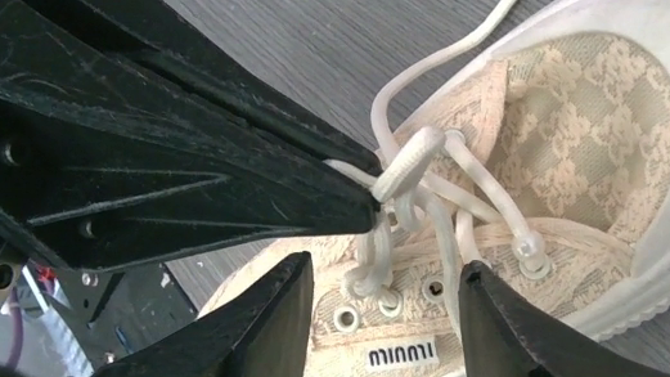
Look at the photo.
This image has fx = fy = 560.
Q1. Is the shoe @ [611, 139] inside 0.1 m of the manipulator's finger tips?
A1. Yep.

